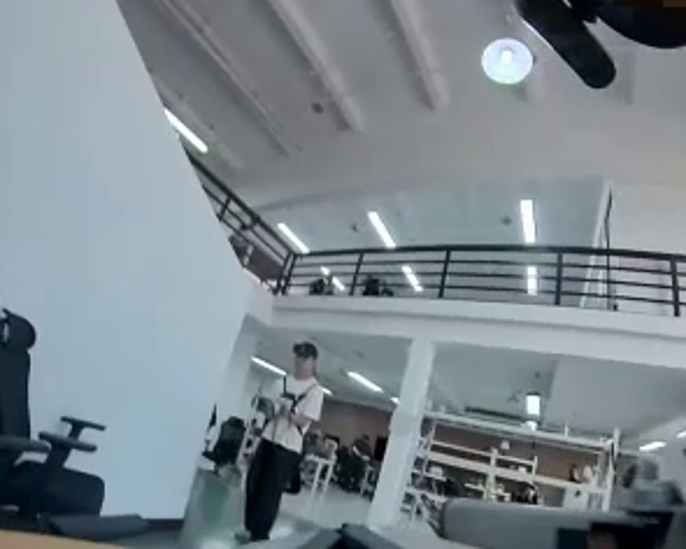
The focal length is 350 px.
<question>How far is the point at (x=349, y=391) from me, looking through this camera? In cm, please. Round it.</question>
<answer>694 centimeters.</answer>
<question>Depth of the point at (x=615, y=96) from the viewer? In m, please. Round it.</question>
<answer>4.37 meters.</answer>
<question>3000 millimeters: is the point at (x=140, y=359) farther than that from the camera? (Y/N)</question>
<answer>N.</answer>
